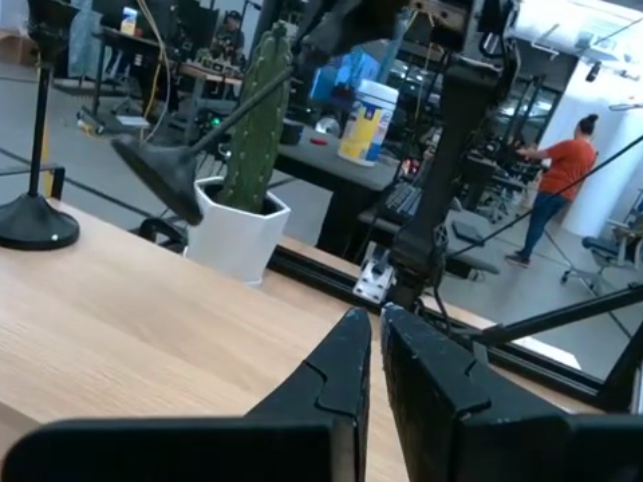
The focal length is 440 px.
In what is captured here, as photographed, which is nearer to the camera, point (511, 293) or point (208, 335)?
point (208, 335)

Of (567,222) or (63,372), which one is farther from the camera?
(567,222)

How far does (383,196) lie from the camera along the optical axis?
3.517ft

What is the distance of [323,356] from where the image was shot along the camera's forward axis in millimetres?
77

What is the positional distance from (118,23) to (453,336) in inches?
188.84

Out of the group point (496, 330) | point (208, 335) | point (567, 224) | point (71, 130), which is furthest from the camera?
point (567, 224)

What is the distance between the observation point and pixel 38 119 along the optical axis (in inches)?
12.38

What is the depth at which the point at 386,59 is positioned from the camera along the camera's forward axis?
1321mm

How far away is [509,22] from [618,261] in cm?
515.6

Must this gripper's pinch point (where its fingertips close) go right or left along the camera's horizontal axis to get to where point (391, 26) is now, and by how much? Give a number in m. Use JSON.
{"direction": "right", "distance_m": 0.041}

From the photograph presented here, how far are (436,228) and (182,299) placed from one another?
460 millimetres

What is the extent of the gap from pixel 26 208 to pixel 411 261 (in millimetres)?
540

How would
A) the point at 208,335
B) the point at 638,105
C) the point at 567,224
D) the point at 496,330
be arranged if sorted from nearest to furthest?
the point at 208,335, the point at 496,330, the point at 638,105, the point at 567,224

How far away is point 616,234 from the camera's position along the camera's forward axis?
472.4 centimetres

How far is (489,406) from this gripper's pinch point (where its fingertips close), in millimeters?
52

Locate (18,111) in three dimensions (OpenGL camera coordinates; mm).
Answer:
(-2750, 1173, -3971)

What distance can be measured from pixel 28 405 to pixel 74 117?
206.37 inches

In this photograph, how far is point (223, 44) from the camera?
4940 mm

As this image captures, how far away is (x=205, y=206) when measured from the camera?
571 mm

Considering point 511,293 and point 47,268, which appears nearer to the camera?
point 47,268

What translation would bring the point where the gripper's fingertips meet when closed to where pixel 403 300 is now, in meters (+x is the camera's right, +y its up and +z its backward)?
(0.128, -0.082, -0.628)

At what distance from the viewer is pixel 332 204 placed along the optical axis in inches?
42.50

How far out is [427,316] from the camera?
755 millimetres

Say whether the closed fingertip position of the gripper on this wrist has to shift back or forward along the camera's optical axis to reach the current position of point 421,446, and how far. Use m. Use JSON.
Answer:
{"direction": "back", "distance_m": 0.033}

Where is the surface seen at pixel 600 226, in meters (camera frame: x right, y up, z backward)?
(3.250, 0.164, -4.929)

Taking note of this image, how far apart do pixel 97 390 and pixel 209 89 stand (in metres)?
5.368

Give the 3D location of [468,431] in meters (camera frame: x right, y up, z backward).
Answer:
(0.019, -0.025, -0.055)
